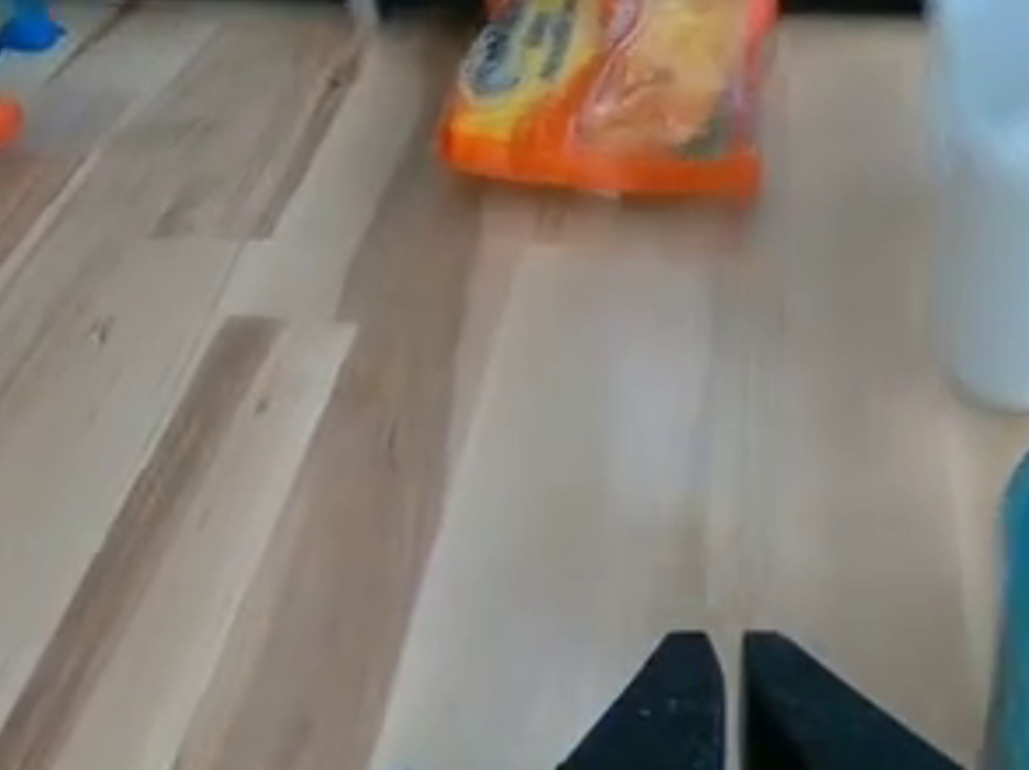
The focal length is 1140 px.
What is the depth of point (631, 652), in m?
0.274
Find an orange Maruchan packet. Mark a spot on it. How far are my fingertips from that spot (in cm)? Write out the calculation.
Where the fingertips would meet: at (744, 680), depth ≈ 10.9 cm
Orange Maruchan packet: at (614, 68), depth ≈ 39.3 cm
Forward = object depth - fingertip depth = 39.3 - 10.9 = 28.4 cm
Right of the fingertips ≈ -1.8 cm
Down from the fingertips ≈ -16.4 cm
Total distance = √(forward² + right² + down²) = √(28.4² + (-1.8)² + (-16.4)²) = 32.8 cm
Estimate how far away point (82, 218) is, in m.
0.401
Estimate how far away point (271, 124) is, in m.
0.443
